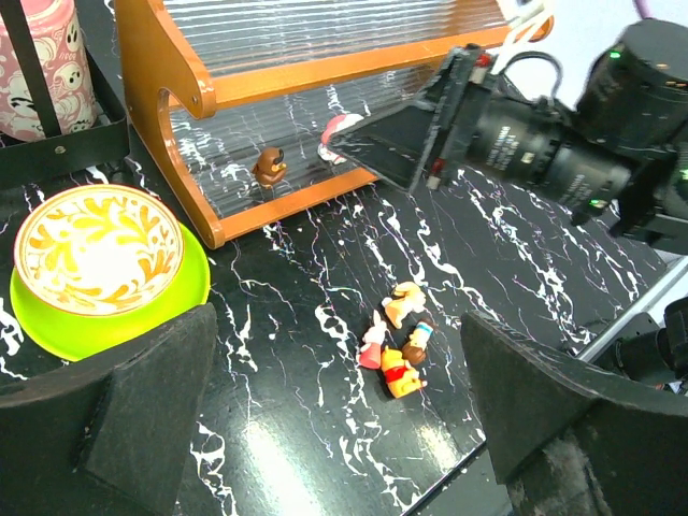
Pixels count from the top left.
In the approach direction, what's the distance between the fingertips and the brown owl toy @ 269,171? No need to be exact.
26 centimetres ahead.

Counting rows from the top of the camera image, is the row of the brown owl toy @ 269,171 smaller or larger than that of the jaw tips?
The row number is smaller for the brown owl toy @ 269,171.

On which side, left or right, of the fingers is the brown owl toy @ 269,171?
I'm going with left.

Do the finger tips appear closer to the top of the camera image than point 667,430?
Yes.

